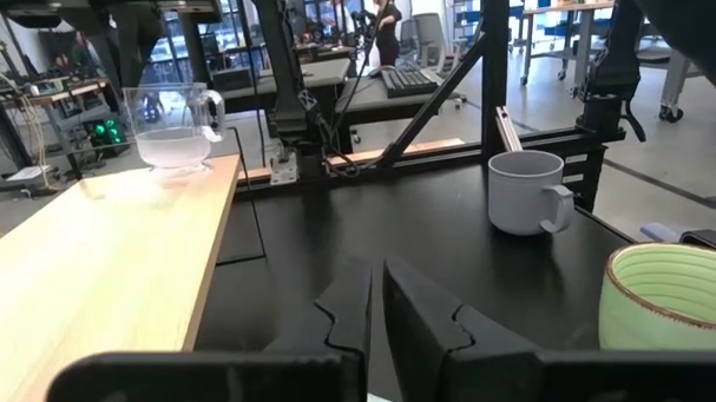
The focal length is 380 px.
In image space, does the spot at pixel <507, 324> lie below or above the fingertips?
Below
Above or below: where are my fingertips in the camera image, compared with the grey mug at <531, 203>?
Below
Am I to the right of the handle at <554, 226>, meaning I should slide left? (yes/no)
No
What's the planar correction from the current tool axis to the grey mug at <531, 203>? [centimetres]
21.6 centimetres to the right, then 9.3 centimetres down
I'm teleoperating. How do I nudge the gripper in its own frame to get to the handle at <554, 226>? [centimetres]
24.1 centimetres to the right, then 11.8 centimetres down, then 31.9 centimetres forward
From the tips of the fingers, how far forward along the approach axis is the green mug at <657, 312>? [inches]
3.5 inches
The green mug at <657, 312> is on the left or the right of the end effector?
Right
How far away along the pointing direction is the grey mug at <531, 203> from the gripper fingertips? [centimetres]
33.4 centimetres
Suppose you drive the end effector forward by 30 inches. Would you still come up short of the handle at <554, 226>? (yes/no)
No
